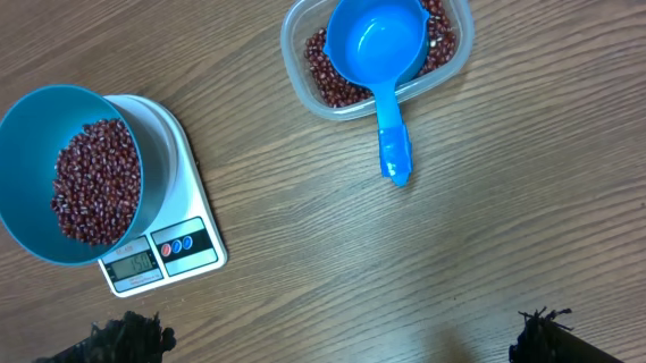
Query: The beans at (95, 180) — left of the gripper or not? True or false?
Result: True
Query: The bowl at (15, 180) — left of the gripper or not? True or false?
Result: True
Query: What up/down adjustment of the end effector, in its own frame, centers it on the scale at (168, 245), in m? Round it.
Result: 0.15 metres down
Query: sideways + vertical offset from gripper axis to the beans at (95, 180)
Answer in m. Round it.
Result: 0.26 metres left, 0.07 metres down
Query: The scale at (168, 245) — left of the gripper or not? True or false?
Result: True
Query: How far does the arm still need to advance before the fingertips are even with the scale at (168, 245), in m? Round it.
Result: Around 0.29 metres
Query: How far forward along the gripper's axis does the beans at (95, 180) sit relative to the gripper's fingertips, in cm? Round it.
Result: Around 29 centimetres
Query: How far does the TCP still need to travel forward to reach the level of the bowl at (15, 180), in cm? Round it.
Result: Around 27 centimetres
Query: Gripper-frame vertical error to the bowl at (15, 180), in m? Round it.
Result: 0.06 metres down
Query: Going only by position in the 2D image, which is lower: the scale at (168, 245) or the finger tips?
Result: The finger tips
